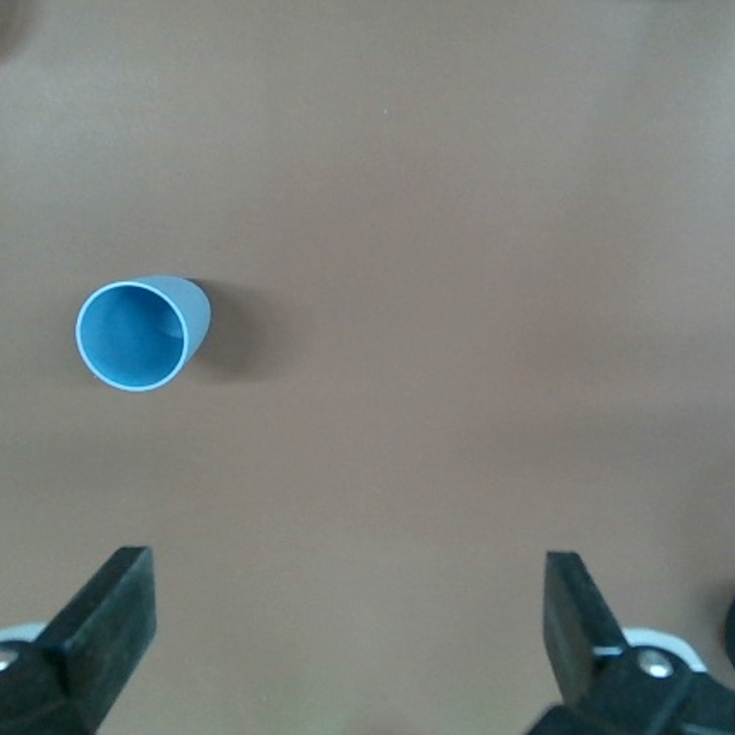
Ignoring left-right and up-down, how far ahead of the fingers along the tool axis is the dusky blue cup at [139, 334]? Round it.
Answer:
37cm
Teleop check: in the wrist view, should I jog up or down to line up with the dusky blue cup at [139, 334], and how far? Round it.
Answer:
Up 1cm
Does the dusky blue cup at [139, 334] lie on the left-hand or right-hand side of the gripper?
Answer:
Left
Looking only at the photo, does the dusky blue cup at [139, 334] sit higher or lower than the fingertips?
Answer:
Higher
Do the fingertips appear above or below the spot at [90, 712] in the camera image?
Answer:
Above
